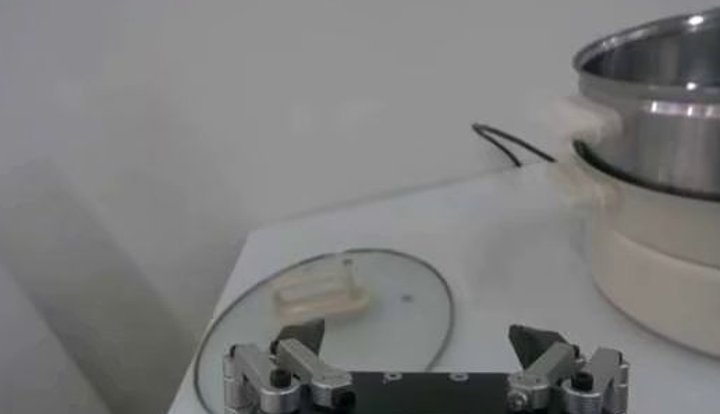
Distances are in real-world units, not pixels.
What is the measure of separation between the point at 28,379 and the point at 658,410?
786 mm

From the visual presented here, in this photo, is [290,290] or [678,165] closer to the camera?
[678,165]

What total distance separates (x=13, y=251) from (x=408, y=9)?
769 millimetres

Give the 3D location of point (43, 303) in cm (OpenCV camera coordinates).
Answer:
(-57.4, 17.5, 86.7)

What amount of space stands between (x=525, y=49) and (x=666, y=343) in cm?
45.4

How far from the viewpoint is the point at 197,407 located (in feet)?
1.468

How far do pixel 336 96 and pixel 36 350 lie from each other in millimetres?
580

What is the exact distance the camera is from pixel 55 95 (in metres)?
0.706

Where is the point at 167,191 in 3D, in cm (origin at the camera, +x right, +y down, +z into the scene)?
(-31.0, -2.4, 76.9)

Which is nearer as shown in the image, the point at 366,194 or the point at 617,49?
the point at 617,49

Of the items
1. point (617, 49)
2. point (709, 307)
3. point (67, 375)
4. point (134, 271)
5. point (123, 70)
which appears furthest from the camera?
point (134, 271)

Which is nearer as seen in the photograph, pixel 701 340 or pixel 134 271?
pixel 701 340

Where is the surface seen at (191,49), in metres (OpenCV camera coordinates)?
(-0.238, -0.223, 0.675)

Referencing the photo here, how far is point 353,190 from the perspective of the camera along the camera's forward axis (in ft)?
2.506

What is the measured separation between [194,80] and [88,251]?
368mm

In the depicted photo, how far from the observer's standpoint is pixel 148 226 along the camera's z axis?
31.38 inches

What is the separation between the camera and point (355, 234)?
0.677 meters

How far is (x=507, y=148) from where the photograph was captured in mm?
722

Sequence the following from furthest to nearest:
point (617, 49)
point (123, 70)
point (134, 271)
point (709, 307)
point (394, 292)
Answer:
point (134, 271) > point (123, 70) > point (394, 292) > point (617, 49) > point (709, 307)

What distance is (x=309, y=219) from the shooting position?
758 mm

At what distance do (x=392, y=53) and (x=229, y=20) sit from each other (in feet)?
0.758

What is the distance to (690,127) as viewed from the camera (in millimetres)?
276

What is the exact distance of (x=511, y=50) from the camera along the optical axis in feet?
2.174
